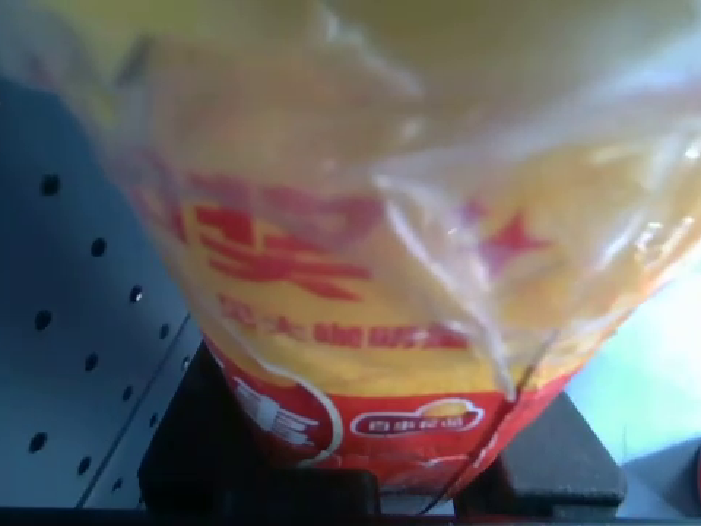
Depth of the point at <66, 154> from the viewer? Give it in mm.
104 mm

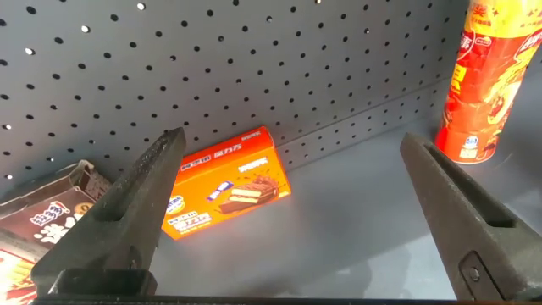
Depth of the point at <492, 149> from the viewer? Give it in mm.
326 mm

